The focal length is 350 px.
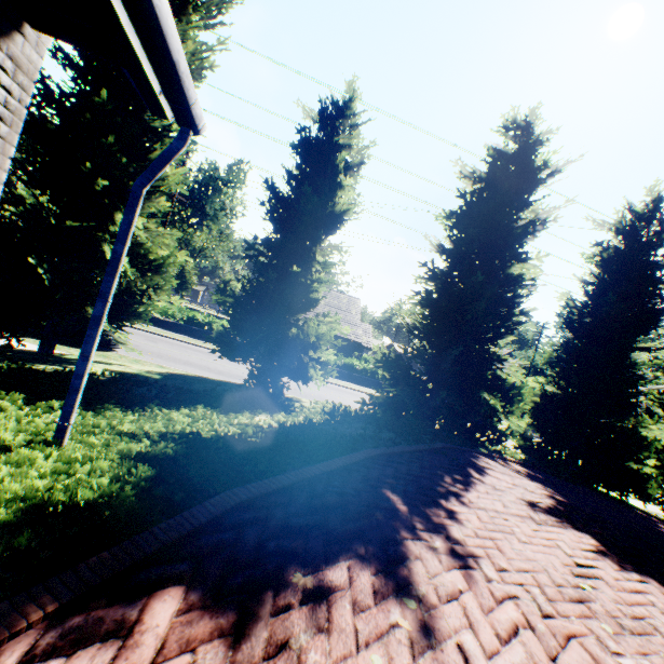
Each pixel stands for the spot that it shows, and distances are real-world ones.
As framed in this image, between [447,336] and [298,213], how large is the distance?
579 cm

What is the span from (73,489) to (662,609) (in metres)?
5.40

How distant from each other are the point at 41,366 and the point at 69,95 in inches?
249

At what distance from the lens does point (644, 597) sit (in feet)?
11.5

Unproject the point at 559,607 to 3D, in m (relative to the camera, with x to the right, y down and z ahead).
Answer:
(1.88, 2.28, 2.87)

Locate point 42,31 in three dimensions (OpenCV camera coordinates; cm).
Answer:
(-240, -248, 285)

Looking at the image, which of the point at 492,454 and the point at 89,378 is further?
the point at 492,454

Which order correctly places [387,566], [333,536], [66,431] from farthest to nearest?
[66,431] → [333,536] → [387,566]

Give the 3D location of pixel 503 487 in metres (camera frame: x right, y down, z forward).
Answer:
(2.92, 2.66, 5.90)

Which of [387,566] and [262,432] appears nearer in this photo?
[387,566]

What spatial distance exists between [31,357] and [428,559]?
29.9 ft

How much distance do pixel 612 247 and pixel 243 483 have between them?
14.4 metres

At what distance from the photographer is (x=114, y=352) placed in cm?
1368

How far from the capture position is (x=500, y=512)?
4.67 m

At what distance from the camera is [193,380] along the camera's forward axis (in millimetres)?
9111

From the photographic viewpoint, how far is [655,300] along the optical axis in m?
12.0

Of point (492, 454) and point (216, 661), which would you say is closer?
point (216, 661)

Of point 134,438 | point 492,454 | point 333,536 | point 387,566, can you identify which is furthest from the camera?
point 492,454

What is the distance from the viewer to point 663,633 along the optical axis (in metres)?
2.97

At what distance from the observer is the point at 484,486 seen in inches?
221

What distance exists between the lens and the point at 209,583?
82.9 inches

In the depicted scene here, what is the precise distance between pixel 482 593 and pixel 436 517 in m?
1.13

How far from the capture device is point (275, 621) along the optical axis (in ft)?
6.49
